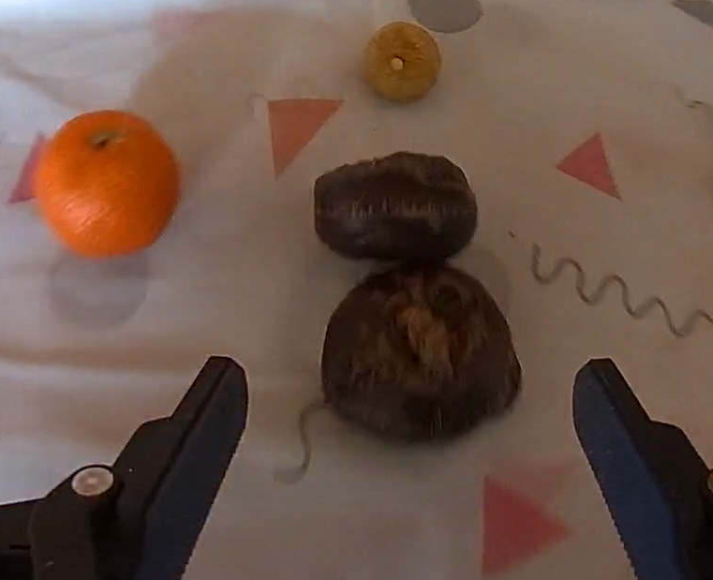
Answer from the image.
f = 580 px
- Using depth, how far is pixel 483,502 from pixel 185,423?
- 3.4 inches.
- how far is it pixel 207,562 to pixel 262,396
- 1.8 inches.
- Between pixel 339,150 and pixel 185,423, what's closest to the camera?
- Pixel 185,423.
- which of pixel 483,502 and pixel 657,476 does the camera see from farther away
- Pixel 483,502.
